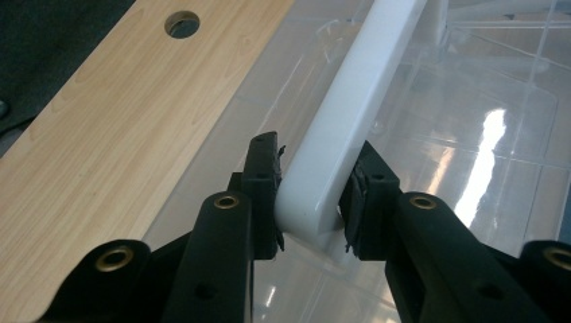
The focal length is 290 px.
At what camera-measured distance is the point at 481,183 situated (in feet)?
1.058

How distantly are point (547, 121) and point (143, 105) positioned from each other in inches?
19.49

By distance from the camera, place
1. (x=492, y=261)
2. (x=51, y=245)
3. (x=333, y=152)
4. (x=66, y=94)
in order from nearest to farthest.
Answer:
1. (x=492, y=261)
2. (x=333, y=152)
3. (x=51, y=245)
4. (x=66, y=94)

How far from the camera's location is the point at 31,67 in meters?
1.160

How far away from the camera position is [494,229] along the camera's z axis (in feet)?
1.007

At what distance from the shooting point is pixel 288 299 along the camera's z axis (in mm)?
295

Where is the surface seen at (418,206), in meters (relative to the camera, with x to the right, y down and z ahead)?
(0.035, 0.012, 0.076)

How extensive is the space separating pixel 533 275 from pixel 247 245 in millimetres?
60

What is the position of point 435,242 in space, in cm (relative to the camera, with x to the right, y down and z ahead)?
(3.2, 1.8, 6.3)

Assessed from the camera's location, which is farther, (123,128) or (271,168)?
(123,128)

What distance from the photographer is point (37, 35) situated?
3.959 feet

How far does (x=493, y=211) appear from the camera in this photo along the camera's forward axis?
0.312 metres

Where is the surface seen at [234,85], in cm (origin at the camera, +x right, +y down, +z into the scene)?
(-6.5, -9.8, 37.5)

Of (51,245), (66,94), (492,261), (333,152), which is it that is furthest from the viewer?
(66,94)

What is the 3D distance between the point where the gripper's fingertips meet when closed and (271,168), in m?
0.019

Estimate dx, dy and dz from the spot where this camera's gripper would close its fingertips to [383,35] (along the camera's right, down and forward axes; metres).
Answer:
(0.031, -0.042, 0.000)

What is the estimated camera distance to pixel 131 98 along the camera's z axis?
0.372 metres

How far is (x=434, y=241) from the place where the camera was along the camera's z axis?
0.063 m

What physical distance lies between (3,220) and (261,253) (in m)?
0.389

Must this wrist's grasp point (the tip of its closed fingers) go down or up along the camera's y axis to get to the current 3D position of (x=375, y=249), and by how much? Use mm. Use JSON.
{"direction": "down", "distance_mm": 31}

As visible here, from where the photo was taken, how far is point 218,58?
0.389m

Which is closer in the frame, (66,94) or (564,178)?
(564,178)

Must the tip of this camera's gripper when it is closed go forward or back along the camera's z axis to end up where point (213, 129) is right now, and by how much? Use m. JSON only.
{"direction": "forward", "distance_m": 0.248}

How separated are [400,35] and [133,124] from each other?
1.123 feet

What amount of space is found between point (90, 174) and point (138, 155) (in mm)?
57

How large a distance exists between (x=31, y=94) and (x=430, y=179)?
1.421 meters

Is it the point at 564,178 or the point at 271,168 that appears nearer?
the point at 271,168
